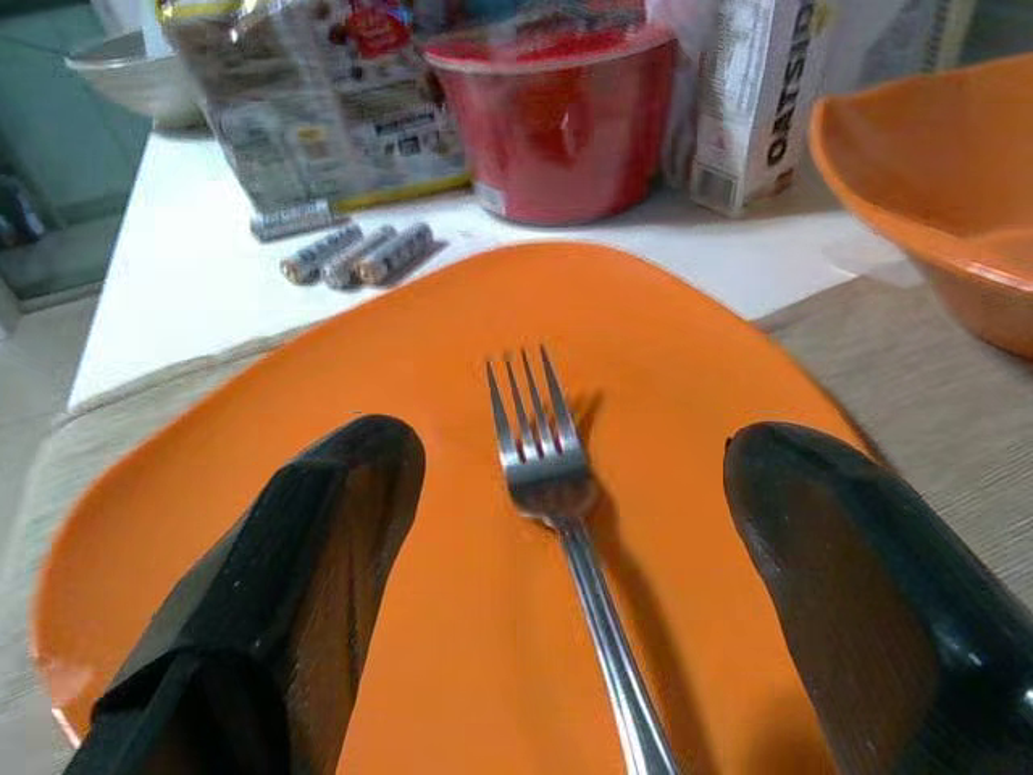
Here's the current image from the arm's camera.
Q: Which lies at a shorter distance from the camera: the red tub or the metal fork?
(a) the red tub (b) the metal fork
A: (b)
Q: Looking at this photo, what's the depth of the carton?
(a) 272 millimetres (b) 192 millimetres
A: (a)
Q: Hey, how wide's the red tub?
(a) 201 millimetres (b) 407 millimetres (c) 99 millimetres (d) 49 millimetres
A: (c)
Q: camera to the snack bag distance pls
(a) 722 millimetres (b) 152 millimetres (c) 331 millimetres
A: (c)
